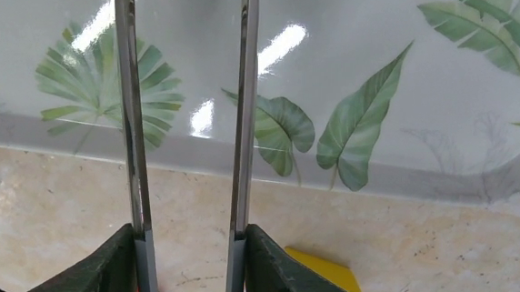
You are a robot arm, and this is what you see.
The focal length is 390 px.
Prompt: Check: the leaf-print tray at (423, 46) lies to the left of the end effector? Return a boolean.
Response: false

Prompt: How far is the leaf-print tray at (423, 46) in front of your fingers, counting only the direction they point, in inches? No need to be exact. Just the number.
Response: 3

